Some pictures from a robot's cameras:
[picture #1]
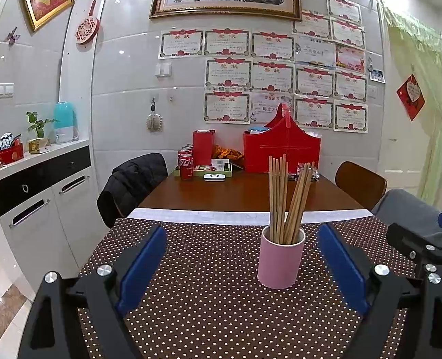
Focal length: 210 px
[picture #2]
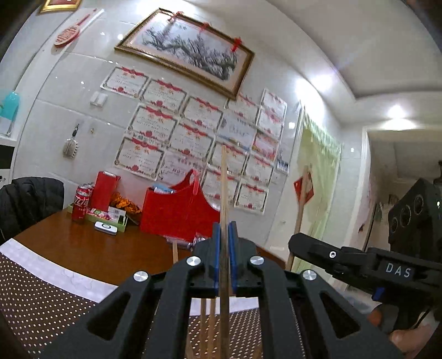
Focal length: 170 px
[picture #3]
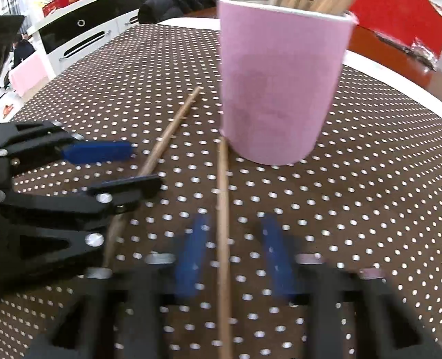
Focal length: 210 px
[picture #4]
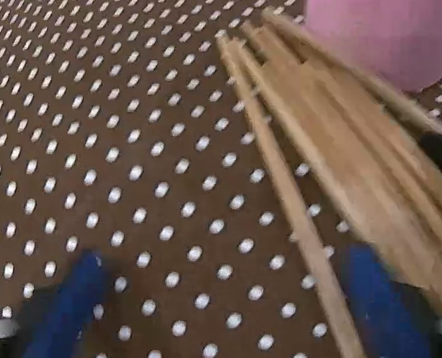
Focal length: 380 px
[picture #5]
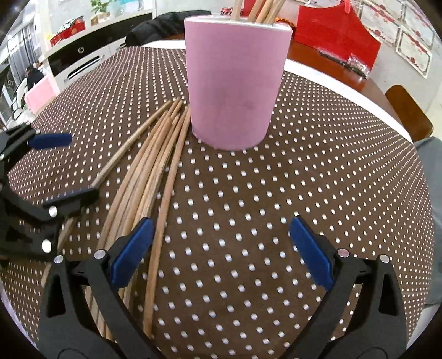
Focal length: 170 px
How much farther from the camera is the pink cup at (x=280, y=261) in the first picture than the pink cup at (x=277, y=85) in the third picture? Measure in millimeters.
238
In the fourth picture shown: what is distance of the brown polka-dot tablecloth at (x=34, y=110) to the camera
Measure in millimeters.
156
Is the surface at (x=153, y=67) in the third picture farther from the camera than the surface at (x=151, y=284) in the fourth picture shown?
yes
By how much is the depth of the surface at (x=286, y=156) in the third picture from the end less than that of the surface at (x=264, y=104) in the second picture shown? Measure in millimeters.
1085
